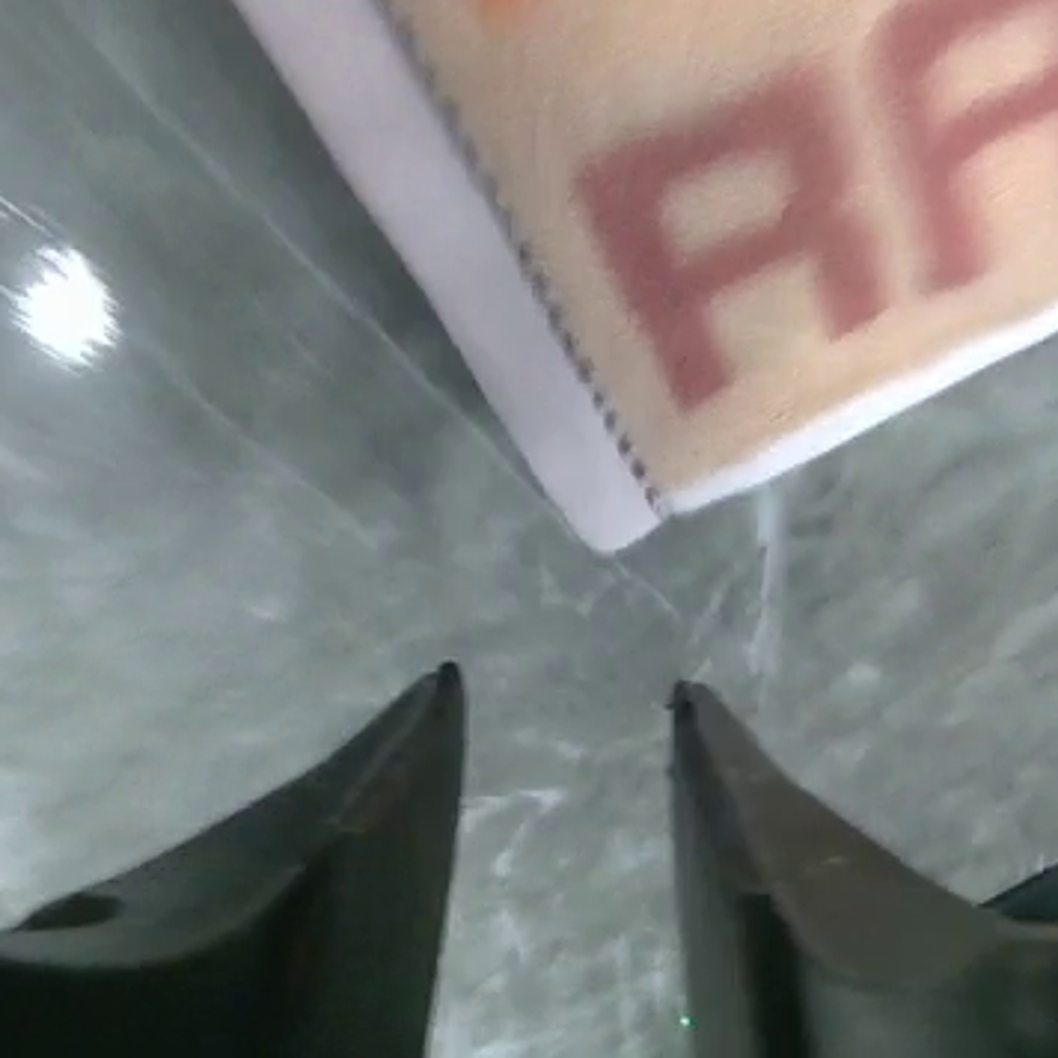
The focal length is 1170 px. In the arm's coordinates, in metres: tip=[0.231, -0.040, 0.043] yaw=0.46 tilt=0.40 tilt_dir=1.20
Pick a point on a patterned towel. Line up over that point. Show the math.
Patterned towel: at (738, 141)
Where the gripper would land: (500, 538)
Gap right in the picture: about 0.036 m
Gap up in the picture: about 0.058 m
Picture right, in the arm's axes = (cos(yaw), sin(yaw)) = (cos(0.46), sin(0.46)) = (0.896, 0.444)
Picture up, in the arm's axes = (-sin(yaw), cos(yaw)) = (-0.444, 0.896)
Move = gap right * picture right + gap up * picture up = 0.036 * (0.896, 0.444) + 0.058 * (-0.444, 0.896) = (0.007, 0.068) m
Goal = tip + move = (0.231, -0.040) + (0.007, 0.068) = (0.238, 0.028) m
Distance to move = sqrt(0.007^2 + 0.068^2) = 0.068 m
Lined up to begin with (within 0.02 m)? 0.068 >= 0.02, so no
